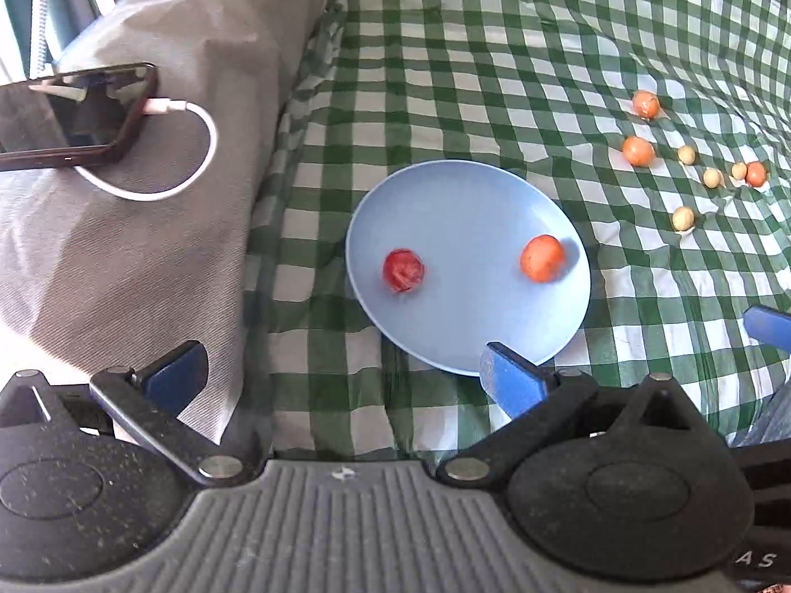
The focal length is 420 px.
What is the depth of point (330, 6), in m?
0.499
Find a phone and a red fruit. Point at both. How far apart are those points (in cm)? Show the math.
Phone: pixel (69, 118), depth ≈ 19.2 cm
Red fruit: pixel (403, 268), depth ≈ 30.0 cm
Difference across the image ≈ 21.7 cm
Depth difference = 30.0 - 19.2 = 10.8 cm
Total distance = sqrt(difference across the image^2 + depth difference^2) = sqrt(21.7^2 + 10.8^2) = 24.2 cm
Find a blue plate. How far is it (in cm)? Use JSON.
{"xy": [469, 217], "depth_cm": 35.2}
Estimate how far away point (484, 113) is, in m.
0.450
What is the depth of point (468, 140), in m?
0.415
